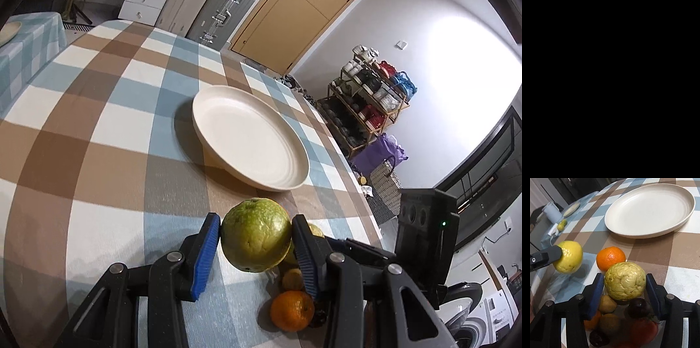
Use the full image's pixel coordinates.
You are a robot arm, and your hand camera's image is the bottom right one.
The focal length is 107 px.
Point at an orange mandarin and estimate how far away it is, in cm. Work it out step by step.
Position in the image: (610, 258)
Endpoints: (597, 264), (622, 250)
Size in pixels = sqrt((622 - 597)^2 + (264 - 250)^2) = 29 px
Real size ≈ 4.2 cm
Depth = focal length * real size / size in pixels = 107 * 4.2 / 29 = 15.5 cm
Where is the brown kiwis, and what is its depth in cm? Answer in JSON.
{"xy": [607, 304], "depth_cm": 11.5}
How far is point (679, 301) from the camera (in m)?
0.068
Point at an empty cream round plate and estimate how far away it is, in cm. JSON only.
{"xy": [654, 233], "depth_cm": 14.4}
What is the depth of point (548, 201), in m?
2.528
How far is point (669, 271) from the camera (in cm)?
12.9
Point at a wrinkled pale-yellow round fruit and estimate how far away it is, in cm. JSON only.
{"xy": [625, 281], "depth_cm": 10.4}
